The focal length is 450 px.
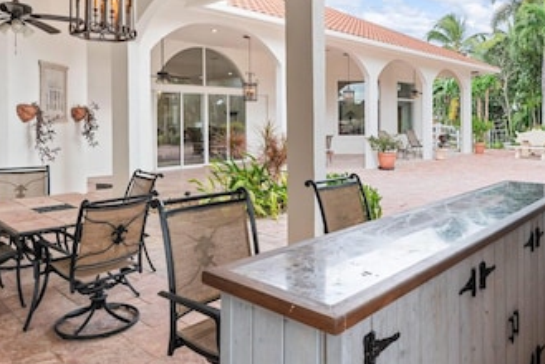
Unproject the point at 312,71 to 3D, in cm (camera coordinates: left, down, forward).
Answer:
(-35, -95, 374)

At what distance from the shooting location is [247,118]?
12143mm

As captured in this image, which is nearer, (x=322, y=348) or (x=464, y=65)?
(x=322, y=348)

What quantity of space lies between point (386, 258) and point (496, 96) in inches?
890

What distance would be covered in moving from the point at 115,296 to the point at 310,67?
8.00 ft

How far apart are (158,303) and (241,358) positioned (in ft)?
7.95

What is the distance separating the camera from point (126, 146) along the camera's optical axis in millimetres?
6151

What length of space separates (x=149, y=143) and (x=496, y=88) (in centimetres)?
1784

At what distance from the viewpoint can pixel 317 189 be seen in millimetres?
2555

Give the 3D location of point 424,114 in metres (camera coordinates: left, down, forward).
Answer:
(-4.47, -1.98, 12.63)

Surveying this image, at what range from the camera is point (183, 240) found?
199 centimetres

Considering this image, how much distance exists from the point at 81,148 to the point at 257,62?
564cm

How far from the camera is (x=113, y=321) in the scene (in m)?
3.30

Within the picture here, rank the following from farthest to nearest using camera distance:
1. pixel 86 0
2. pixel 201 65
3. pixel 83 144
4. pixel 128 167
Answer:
pixel 201 65, pixel 83 144, pixel 128 167, pixel 86 0

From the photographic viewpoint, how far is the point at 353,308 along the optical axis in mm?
1072

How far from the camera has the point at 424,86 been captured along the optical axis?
39.8 ft

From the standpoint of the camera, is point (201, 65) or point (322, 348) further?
point (201, 65)

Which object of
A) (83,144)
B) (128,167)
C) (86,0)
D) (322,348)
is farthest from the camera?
(83,144)

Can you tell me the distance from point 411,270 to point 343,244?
37 centimetres

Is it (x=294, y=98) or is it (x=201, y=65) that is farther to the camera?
(x=201, y=65)

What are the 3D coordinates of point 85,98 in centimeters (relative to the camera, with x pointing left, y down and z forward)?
(312, -145, 769)

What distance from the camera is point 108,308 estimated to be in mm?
3319

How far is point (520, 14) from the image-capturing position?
17.0m
